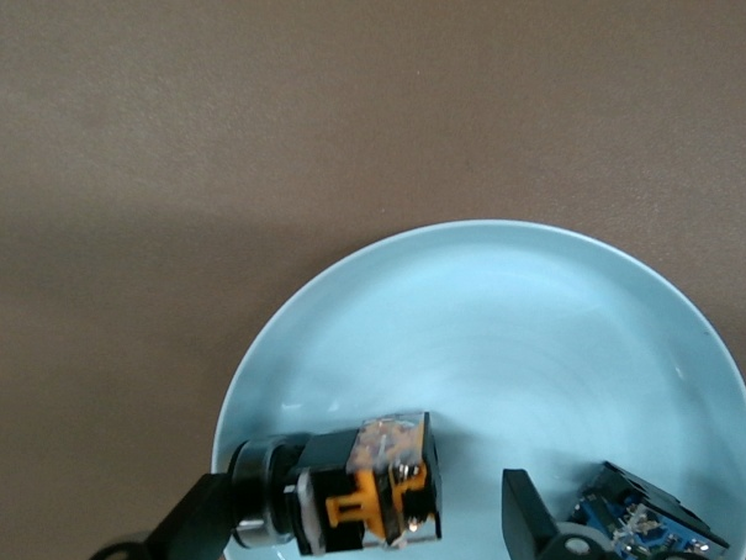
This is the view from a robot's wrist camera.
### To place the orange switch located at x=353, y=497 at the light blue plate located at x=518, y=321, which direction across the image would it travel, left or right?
right

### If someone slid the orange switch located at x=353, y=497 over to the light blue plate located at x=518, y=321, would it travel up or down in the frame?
up

